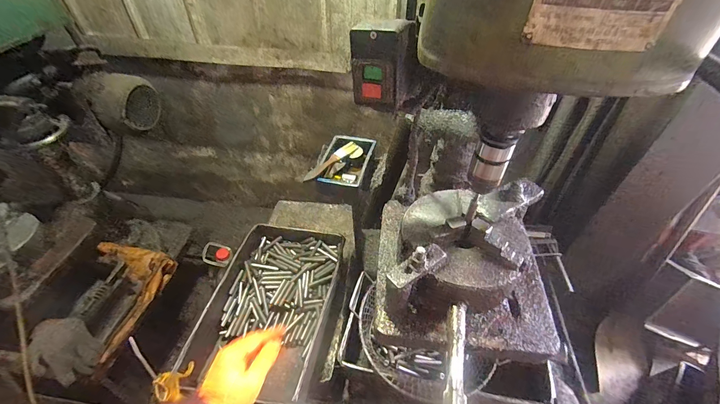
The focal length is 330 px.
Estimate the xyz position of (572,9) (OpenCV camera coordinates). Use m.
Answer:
(0.137, -0.125, 0.211)

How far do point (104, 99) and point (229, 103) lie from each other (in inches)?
22.08

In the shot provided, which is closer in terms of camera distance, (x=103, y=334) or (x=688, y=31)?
(x=688, y=31)

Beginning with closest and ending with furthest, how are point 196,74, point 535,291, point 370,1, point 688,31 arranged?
point 688,31 < point 535,291 < point 370,1 < point 196,74

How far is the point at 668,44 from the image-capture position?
0.739 ft

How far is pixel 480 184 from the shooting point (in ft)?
1.385

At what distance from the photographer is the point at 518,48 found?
0.233m

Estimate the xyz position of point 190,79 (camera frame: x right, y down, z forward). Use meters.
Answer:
(-0.778, -0.563, 1.507)

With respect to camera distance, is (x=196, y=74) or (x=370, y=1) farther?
(x=196, y=74)

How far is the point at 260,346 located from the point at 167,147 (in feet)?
5.624

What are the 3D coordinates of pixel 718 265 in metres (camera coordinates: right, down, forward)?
(1.690, 0.300, 1.545)

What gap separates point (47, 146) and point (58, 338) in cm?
51.1

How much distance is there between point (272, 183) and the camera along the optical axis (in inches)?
73.83

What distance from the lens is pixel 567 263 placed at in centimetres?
124.1

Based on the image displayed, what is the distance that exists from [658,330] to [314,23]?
1.759m

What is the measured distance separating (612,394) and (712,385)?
0.324 metres

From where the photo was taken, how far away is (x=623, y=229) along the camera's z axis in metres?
1.157

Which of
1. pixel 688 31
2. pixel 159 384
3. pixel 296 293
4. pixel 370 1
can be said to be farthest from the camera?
pixel 370 1

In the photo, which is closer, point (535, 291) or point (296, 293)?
point (535, 291)

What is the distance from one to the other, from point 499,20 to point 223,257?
4.313 ft

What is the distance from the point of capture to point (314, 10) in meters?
1.123

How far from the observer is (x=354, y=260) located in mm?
1009

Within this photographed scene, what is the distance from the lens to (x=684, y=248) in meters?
1.285
